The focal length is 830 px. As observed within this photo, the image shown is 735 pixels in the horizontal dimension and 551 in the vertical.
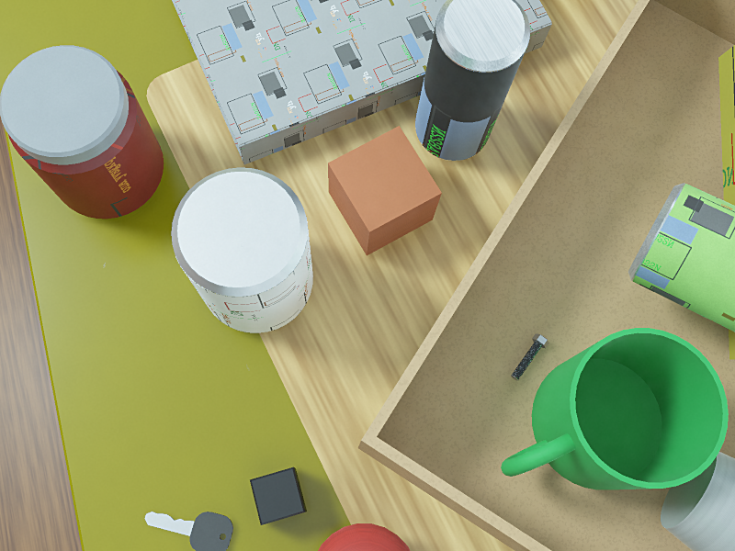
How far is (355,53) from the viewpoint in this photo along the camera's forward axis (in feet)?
1.860

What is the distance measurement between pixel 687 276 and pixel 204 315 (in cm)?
30.1

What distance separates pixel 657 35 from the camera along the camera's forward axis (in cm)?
61.1

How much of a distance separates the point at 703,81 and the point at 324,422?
1.199 ft

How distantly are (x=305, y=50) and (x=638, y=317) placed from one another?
28.7 cm

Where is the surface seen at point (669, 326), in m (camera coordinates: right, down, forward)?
(0.201, 0.034, 0.555)

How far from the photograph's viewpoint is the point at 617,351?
0.514 meters

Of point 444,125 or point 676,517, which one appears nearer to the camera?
point 676,517

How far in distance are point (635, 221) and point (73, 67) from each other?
375 millimetres

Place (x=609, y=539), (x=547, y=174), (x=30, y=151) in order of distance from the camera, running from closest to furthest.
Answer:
(x=30, y=151) → (x=609, y=539) → (x=547, y=174)

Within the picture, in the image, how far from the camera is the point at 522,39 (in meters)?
0.458

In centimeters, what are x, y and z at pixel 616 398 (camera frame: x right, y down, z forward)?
(16.1, 7.9, 53.7)

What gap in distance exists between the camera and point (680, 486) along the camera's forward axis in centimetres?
50.2

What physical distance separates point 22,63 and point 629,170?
15.70 inches

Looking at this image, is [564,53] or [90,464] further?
[564,53]

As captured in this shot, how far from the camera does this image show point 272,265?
0.445 metres

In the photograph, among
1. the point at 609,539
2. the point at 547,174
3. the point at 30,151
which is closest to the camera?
the point at 30,151

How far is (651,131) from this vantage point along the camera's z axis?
59.1cm

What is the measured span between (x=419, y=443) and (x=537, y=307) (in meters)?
0.120

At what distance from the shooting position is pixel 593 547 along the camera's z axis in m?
0.516

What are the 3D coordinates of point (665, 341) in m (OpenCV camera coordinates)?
(0.167, 0.037, 0.466)

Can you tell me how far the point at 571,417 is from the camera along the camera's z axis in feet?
1.463
